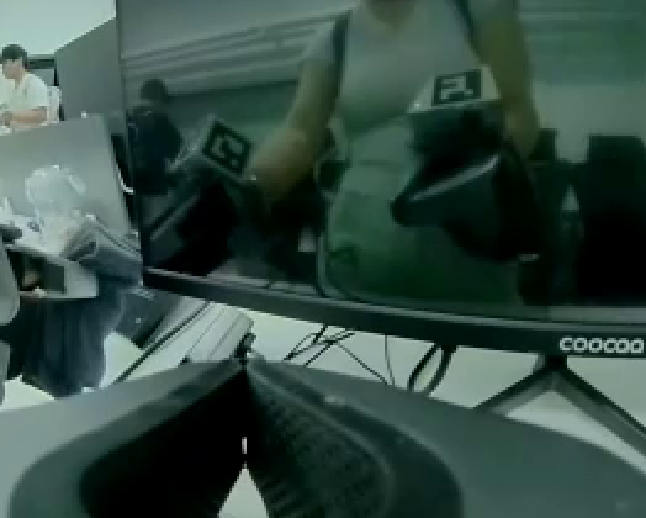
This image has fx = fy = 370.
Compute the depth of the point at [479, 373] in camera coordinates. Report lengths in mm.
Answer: ~313 mm
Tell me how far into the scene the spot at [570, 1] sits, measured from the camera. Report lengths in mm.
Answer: ~135 mm
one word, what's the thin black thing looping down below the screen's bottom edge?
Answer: Cable
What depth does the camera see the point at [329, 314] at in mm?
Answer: ~226 mm
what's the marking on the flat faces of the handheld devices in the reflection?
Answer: They have black and white square fiducial-style markers on them.
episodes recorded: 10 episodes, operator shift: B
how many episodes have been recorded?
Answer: 10 episodes
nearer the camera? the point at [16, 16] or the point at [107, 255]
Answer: The point at [107, 255]
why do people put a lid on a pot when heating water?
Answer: It traps heat and steam so the water boils faster.
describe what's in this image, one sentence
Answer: A gripper's dark jaws point at a large glossy Coocaa screen that reflects a person holding devices with square markers, with someone in a cap and a cluttered work area off to the left.
